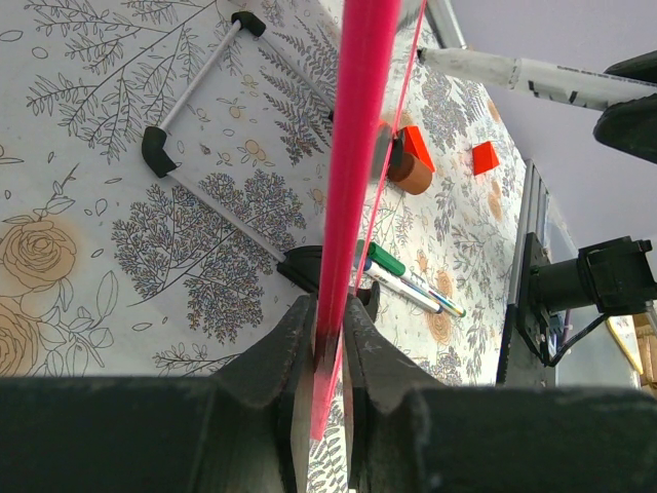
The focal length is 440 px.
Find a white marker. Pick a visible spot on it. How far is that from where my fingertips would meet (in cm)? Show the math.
Where the fingertips would meet: at (326, 307), depth ≈ 14.9 cm
White marker: at (565, 84), depth ≈ 12.7 cm
Ahead = object depth − fingertip depth = 12.7 − 14.9 = -2.2 cm
Right of the fingertips ≈ 7.0 cm
Down from the fingertips ≈ -6.7 cm
Total distance = √(ahead² + right² + down²) = √((-2.2)² + 7.0² + (-6.7)²) = 9.9 cm
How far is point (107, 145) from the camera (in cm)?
20.6
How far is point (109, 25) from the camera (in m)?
0.225
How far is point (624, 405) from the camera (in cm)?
3.3
